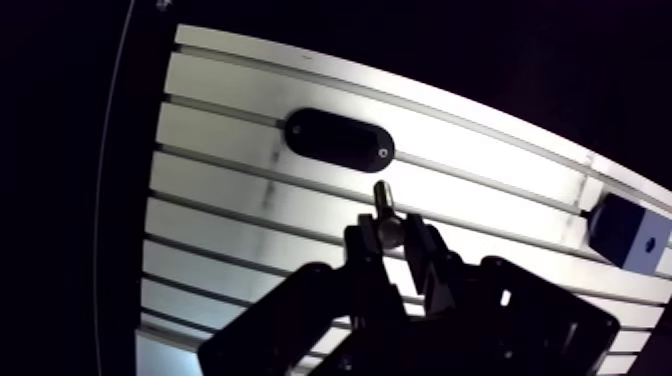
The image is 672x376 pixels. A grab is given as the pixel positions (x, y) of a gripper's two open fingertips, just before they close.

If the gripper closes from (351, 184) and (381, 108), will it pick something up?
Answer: Yes

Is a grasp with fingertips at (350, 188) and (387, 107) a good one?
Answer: Yes

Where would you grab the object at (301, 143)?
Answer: [[330, 175], [349, 104]]

